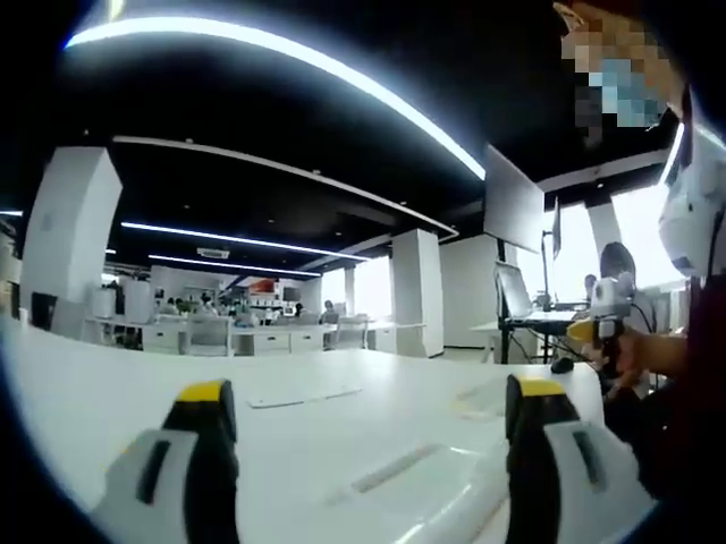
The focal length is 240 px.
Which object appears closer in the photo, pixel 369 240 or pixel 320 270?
pixel 369 240

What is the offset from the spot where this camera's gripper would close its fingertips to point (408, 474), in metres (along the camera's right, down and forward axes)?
(0.055, 0.205, 0.091)

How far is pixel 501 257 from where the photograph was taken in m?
0.989

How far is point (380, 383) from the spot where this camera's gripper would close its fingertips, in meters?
0.592

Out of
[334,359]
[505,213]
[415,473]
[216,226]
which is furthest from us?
[216,226]

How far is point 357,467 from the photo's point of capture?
0.777 feet

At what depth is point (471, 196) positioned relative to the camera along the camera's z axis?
391.1 cm

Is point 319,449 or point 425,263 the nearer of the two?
point 319,449

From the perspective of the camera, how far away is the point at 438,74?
164.3 centimetres

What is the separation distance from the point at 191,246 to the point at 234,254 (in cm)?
133.5

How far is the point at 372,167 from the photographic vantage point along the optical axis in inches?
124.08

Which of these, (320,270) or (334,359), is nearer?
(334,359)

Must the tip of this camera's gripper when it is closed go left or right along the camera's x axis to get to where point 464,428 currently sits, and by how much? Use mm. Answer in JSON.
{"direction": "right", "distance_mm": 170}

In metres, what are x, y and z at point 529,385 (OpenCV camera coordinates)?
(0.072, 0.051, 0.079)

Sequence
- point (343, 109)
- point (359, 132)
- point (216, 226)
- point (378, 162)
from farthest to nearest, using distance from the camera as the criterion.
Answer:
point (216, 226)
point (378, 162)
point (359, 132)
point (343, 109)

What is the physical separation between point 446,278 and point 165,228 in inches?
255.02

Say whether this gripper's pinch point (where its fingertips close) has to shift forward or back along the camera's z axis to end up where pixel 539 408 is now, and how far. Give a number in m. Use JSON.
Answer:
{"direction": "back", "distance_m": 0.063}

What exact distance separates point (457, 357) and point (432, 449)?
4.342 metres

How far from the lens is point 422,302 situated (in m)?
4.565

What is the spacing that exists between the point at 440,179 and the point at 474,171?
0.856 meters

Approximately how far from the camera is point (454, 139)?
2.147 m

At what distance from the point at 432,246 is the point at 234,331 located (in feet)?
13.895

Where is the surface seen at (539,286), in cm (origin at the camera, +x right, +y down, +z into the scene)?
(329.4, 27.9, 370.3)

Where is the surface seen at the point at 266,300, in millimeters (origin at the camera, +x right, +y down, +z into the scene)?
(-2678, 775, 5895)

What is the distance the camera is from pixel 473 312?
476.1 cm

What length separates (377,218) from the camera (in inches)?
184.13

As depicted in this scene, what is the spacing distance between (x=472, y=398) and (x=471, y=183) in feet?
12.602
